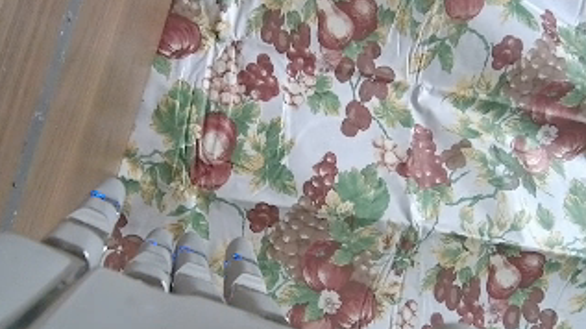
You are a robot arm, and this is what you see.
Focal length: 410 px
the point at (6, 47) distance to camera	20.7 cm
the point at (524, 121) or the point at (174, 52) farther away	The point at (524, 121)
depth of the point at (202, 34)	54.9 cm
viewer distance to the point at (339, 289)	56.0 cm
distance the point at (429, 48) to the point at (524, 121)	18.2 cm
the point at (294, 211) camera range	54.0 cm
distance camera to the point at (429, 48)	60.9 cm
